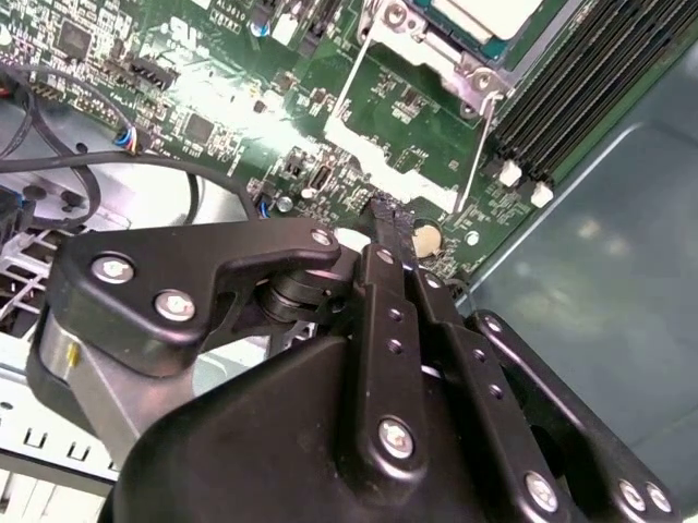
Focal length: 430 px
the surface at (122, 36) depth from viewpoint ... 17.8 centimeters
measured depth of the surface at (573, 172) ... 21.1 centimeters
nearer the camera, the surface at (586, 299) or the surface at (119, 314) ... the surface at (119, 314)
